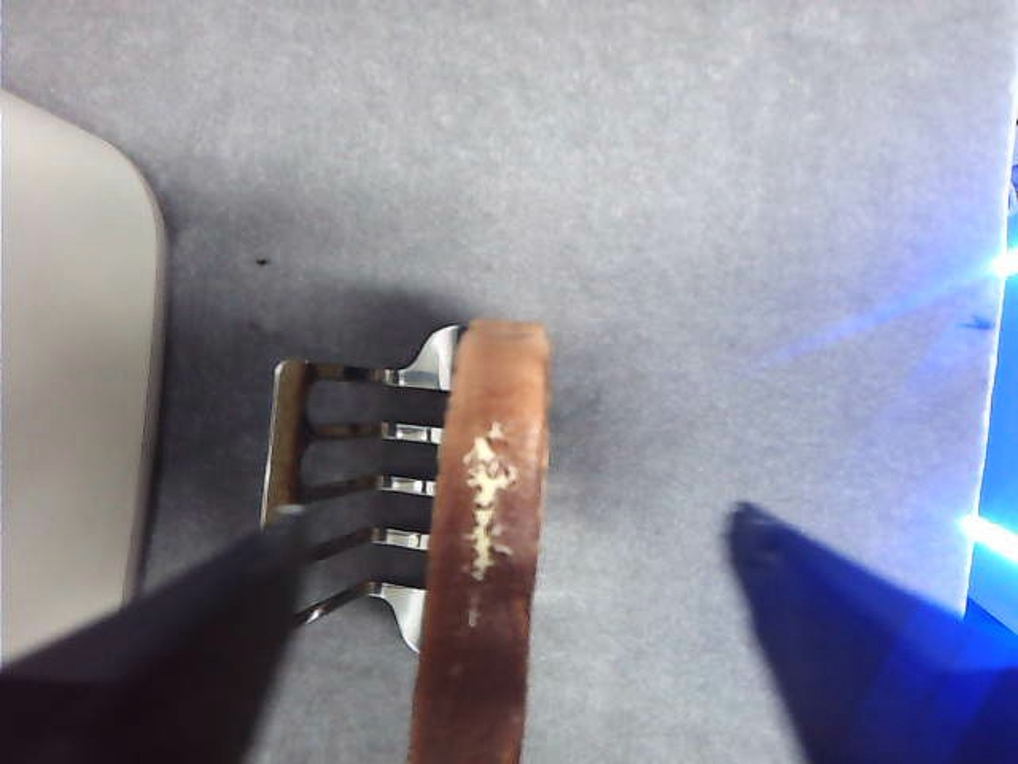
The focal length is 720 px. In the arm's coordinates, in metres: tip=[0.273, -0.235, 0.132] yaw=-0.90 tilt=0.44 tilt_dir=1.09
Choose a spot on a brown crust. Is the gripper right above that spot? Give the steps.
Brown crust: pixel (484, 526)
Spot straight below the gripper: (520, 528)
Error right in the picture ≈ -0.002 m
Error up in the picture ≈ 0.004 m
Picture right, in the arm's axes = (cos(yaw), sin(yaw)) = (cos(-0.90), sin(-0.90)) = (0.622, -0.783)
Picture up, in the arm's axes = (-sin(yaw), cos(yaw)) = (0.783, 0.622)
Move = error right × picture right + error up × picture up = -0.002 × (0.622, -0.783) + 0.004 × (0.783, 0.622) = (0.002, 0.004) m
Target = tip + move = (0.273, -0.235) + (0.002, 0.004) = (0.275, -0.231) m
Distance to move = √(0.002² + 0.004²) = 0.004 m
Lined up (within 0.02 m)? 0.004 < 0.02, so yes
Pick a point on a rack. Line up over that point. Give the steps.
Rack: pixel (363, 483)
Spot straight below the gripper: (520, 528)
Error right in the picture ≈ -0.082 m
Error up in the picture ≈ -0.004 m
Picture right, in the arm's axes = (cos(yaw), sin(yaw)) = (cos(-0.90), sin(-0.90)) = (0.622, -0.783)
Picture up, in the arm's axes = (-sin(yaw), cos(yaw)) = (0.783, 0.622)
Move = error right × picture right + error up × picture up = -0.082 × (0.622, -0.783) + (-0.004) × (0.783, 0.622) = (-0.054, 0.062) m
Target = tip + move = (0.273, -0.235) + (-0.054, 0.062) = (0.219, -0.173) m
Distance to move = √((-0.054)² + 0.062²) = 0.082 m
Lined up already (within 0.02 m)? 0.082 ≥ 0.02, so no
